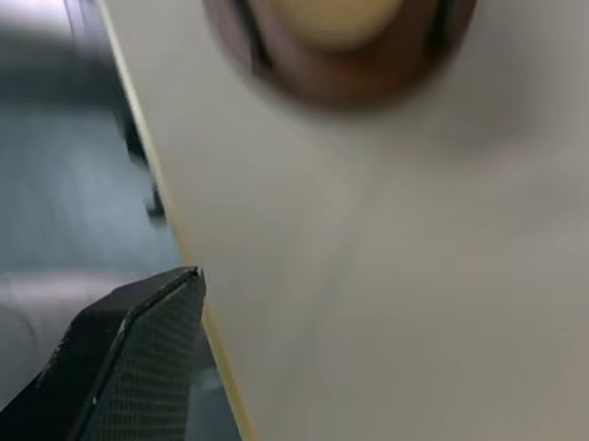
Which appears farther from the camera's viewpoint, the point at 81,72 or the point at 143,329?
the point at 81,72

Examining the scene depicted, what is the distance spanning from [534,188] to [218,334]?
0.13 metres

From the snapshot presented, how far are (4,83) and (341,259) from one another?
0.30 m

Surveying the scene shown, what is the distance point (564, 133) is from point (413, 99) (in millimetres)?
60

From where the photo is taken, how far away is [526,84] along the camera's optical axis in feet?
0.83

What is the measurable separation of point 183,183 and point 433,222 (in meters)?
0.10

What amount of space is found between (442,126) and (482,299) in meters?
0.07

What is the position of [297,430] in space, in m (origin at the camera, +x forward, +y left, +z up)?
(0.244, -0.001, -0.077)

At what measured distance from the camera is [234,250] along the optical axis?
255mm

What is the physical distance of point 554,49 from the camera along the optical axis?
0.25 metres

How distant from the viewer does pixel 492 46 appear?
255 mm

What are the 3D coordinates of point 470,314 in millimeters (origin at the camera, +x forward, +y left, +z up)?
(243, -66, -35)

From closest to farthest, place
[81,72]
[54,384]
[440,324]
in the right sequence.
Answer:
[54,384], [440,324], [81,72]

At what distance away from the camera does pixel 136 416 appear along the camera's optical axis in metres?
0.08

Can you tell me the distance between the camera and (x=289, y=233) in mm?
254

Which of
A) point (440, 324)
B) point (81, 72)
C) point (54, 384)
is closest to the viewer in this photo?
point (54, 384)

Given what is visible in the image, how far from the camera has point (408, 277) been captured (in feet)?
0.81

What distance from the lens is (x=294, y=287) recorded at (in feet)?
0.82

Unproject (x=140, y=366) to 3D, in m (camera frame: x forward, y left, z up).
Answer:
(0.078, 0.018, -0.017)

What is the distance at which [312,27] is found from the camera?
23.2 centimetres
